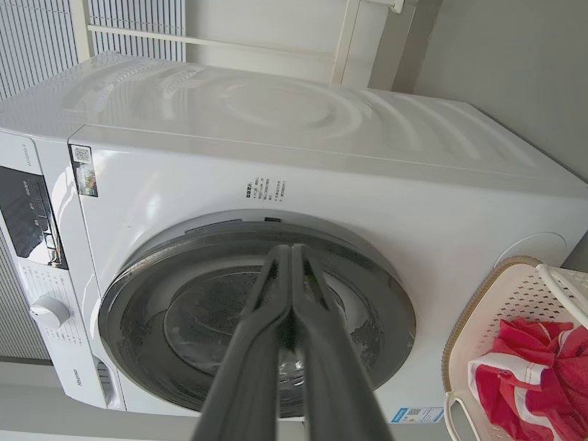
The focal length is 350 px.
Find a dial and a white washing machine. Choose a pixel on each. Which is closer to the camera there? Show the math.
Dial: at (50, 310), depth ≈ 56.1 cm
White washing machine: at (323, 156), depth ≈ 46.8 cm
Depths: 46.8 < 56.1
Closer to the camera: white washing machine
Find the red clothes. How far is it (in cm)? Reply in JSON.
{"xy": [540, 380], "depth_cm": 44.3}
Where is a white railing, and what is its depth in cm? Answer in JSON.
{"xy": [352, 5], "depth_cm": 117.0}
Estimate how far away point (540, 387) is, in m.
0.447
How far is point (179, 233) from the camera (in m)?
0.458
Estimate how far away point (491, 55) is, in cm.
79.4
